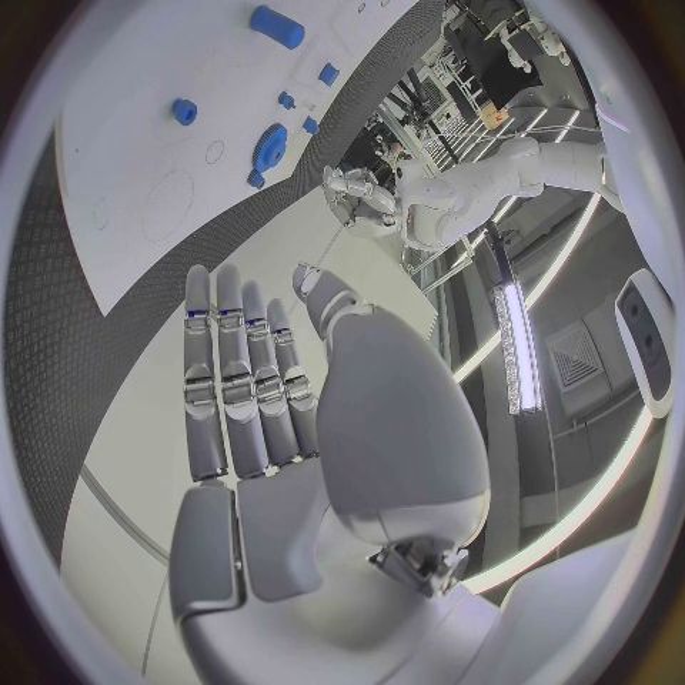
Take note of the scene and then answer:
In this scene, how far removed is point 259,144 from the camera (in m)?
0.187

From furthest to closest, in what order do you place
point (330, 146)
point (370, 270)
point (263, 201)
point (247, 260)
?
1. point (370, 270)
2. point (247, 260)
3. point (330, 146)
4. point (263, 201)

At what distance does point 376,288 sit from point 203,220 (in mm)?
1470

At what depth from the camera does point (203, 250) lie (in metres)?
0.254

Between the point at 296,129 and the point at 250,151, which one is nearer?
the point at 250,151

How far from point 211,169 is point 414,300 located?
181.2 centimetres

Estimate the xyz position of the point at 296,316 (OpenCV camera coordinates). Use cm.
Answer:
(-25.7, -14.2, 122.0)

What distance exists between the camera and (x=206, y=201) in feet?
0.596

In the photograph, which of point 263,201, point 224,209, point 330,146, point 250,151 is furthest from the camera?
point 330,146

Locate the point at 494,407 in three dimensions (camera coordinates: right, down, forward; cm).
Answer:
(194.7, 62.7, 186.0)

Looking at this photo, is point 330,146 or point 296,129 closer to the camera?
point 296,129

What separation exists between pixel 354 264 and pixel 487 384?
2108mm

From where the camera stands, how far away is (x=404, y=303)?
168.0cm

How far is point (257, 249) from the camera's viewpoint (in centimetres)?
116.6

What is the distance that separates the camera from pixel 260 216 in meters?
0.392

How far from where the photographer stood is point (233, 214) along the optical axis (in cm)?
27.4

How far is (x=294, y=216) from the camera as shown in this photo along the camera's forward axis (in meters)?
1.278

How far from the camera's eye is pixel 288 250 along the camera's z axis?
4.154 ft

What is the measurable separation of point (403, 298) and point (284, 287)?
40.97 inches

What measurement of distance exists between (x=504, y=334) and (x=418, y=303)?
1.289m

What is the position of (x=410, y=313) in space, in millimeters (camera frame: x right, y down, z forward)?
(687, -227, 1707)

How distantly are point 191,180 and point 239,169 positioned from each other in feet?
0.265

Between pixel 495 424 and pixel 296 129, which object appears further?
pixel 495 424
